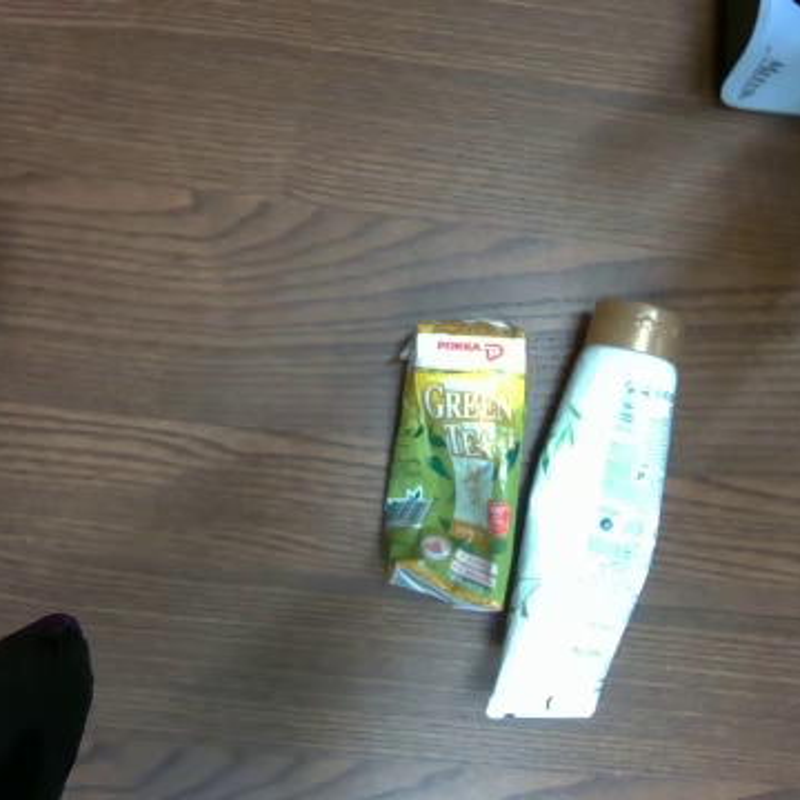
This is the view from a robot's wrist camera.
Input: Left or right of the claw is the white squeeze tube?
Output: right
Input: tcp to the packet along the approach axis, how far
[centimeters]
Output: ~22.1cm
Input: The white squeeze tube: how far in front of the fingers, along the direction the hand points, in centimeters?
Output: ~22.8cm
